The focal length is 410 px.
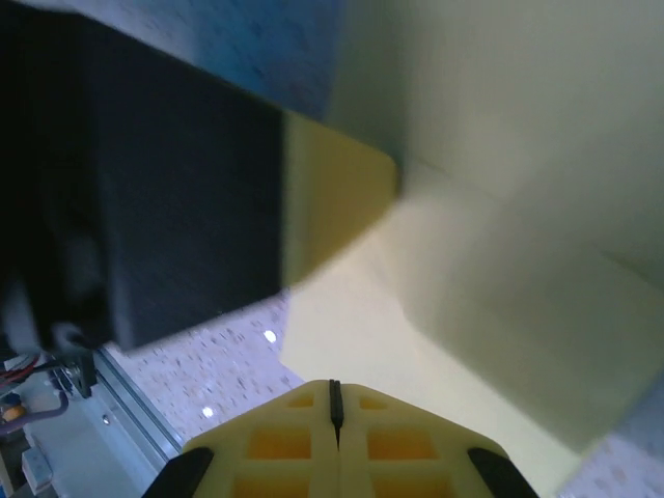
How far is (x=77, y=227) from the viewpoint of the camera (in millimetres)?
75

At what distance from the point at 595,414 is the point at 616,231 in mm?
42

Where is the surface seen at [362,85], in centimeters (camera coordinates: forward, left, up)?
(10.5, -0.8, 4.3)

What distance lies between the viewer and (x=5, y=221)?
0.230 ft

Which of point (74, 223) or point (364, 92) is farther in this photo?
point (364, 92)

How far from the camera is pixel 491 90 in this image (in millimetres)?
85

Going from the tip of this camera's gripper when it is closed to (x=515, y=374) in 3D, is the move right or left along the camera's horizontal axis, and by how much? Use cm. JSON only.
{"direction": "right", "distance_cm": 4.3}

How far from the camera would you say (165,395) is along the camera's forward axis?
254 mm

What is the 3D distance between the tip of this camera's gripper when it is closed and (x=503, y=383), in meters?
0.04

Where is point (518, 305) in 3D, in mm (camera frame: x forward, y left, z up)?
(94, -43, -12)

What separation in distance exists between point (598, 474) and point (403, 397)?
0.05 metres

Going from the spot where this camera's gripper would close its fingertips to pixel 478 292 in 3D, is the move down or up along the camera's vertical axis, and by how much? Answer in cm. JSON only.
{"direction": "up", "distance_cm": 2.5}

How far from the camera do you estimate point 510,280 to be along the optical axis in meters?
0.09

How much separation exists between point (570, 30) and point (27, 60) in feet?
0.30

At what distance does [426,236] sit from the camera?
10.5cm

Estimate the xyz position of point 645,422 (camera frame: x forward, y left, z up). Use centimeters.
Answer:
(8.4, -6.5, -3.5)

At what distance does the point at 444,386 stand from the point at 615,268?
55 mm

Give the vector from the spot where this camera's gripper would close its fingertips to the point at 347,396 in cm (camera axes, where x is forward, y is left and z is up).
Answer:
(-1.2, -0.1, 0.6)

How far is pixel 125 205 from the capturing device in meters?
0.07

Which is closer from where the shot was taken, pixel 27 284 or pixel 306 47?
pixel 27 284

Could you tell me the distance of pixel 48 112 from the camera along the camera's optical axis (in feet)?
0.21

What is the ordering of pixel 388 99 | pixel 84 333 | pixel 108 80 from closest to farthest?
pixel 108 80
pixel 84 333
pixel 388 99

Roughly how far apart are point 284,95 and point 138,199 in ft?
0.23

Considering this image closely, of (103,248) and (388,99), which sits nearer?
(103,248)

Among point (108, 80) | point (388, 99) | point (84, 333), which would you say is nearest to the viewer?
point (108, 80)

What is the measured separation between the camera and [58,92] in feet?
0.21
